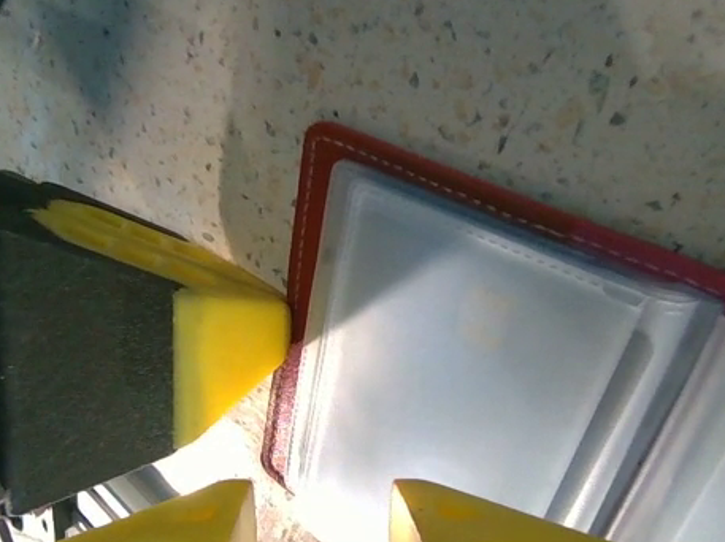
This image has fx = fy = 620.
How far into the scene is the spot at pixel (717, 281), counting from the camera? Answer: 9.4cm.
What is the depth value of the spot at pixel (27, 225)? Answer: 11.2cm.
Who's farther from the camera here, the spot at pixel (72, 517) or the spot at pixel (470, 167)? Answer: The spot at pixel (72, 517).
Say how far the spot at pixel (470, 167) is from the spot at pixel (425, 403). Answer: 4.6cm.
